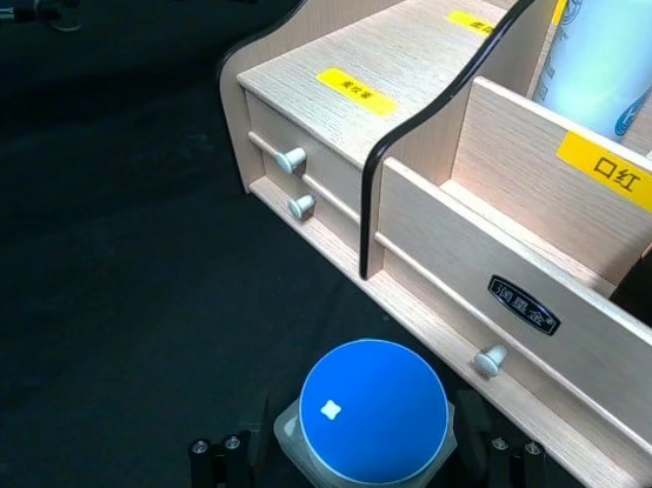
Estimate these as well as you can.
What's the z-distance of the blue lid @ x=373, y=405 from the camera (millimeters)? Around 167 mm.
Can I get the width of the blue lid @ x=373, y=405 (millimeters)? Around 52 mm.
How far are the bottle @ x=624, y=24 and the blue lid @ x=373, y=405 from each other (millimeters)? Around 161 mm.
